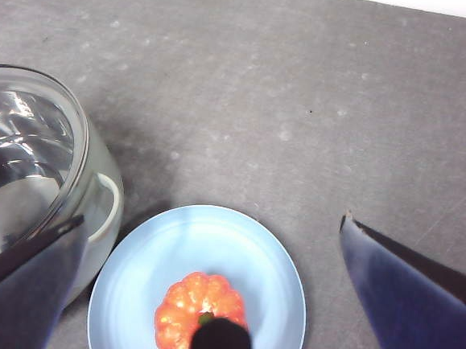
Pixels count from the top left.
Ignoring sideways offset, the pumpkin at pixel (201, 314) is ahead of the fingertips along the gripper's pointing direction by 0.115 m.
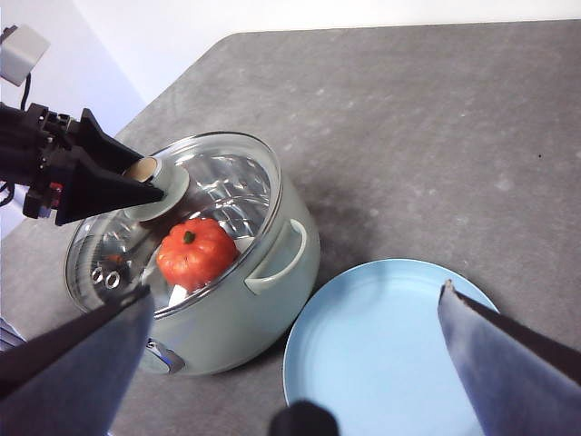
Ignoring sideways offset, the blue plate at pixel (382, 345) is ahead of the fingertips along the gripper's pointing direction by 0.204 m.
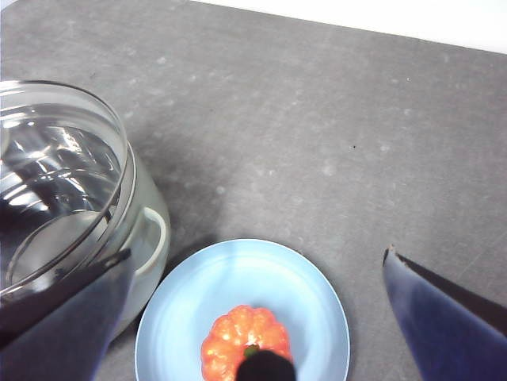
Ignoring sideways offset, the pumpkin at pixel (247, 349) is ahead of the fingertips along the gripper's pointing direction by 0.112 m.
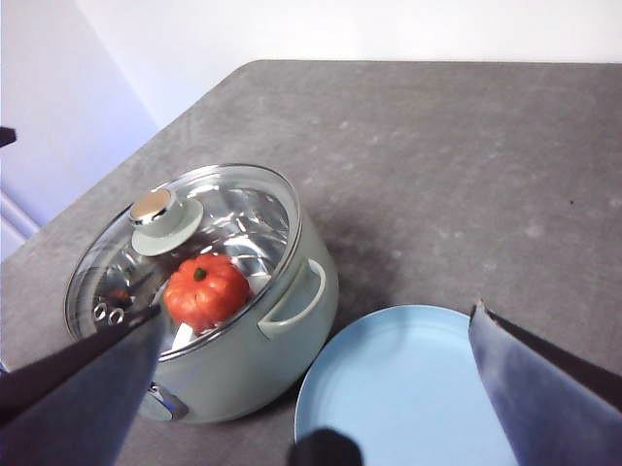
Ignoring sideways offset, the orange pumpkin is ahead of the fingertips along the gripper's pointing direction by 0.251 m.
